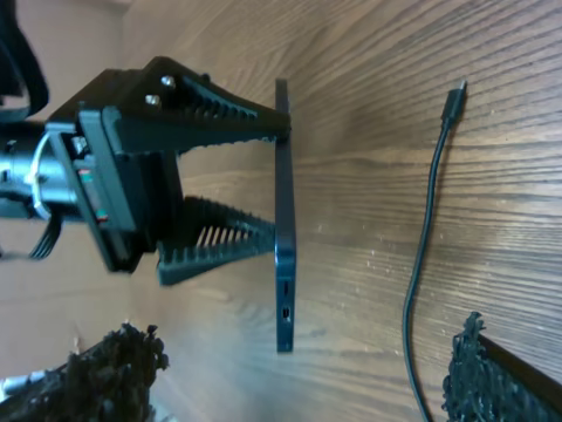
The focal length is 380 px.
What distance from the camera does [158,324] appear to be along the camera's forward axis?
732 mm

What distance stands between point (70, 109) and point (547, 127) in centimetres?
24.4

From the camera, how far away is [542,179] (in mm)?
207

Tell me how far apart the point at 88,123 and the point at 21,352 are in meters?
0.790

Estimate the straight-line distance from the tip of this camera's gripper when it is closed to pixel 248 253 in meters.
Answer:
0.136

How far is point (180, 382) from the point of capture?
0.656m

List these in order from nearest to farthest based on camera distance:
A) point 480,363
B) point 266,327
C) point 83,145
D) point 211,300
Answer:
1. point 480,363
2. point 83,145
3. point 266,327
4. point 211,300

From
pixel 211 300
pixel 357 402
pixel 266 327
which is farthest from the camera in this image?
pixel 211 300

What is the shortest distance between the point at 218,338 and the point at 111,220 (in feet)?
1.255

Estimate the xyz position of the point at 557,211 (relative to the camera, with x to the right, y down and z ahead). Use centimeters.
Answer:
(15.5, 0.0, 20.2)

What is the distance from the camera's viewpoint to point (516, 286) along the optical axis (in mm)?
220

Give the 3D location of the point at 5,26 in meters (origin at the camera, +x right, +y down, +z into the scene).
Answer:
(-0.140, -0.094, 0.201)

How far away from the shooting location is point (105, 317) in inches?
33.73

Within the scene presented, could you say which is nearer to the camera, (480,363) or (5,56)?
(480,363)

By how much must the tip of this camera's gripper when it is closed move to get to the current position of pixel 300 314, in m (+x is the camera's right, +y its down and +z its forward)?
(0.014, 0.072, 0.295)

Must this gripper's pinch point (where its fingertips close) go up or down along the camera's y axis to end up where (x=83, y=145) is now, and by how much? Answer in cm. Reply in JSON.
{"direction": "up", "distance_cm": 6.3}

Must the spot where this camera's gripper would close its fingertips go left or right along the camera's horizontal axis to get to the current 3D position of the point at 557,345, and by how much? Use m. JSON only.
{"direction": "right", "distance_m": 0.151}

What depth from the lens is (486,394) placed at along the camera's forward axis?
7.6cm

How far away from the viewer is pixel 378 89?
299 mm

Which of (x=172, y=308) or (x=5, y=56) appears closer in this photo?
(x=5, y=56)

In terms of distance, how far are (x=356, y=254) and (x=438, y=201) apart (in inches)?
3.55

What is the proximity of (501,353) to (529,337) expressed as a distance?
0.180 metres

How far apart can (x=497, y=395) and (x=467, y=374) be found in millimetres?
12

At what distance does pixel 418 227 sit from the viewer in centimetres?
27.5

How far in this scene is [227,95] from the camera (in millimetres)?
196

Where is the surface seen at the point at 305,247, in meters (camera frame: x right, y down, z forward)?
(0.025, 0.037, 0.379)
